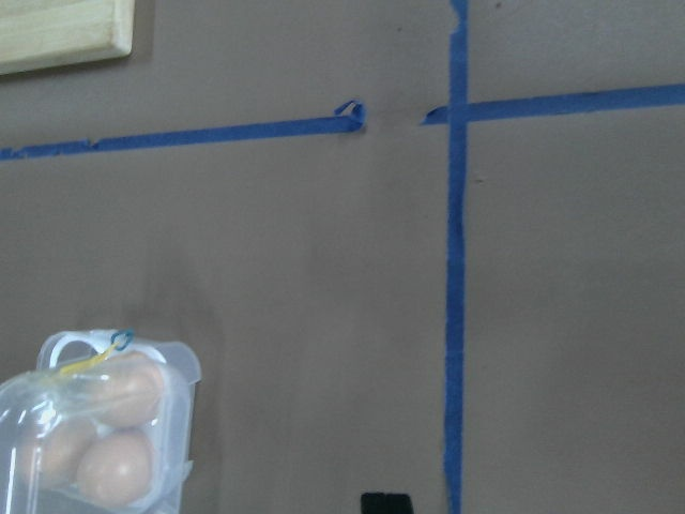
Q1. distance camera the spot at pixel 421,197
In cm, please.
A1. It's about 27.7 centimeters away.

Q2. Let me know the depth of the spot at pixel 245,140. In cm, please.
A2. It's about 31.7 centimeters away.

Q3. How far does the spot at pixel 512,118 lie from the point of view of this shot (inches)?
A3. The spot at pixel 512,118 sits about 10.3 inches away.

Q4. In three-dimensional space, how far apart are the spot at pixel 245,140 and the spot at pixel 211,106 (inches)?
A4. About 1.4 inches.

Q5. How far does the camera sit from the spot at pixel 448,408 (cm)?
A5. I'd estimate 26.6 centimeters.

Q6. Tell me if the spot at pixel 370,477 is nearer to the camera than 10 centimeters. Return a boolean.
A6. false

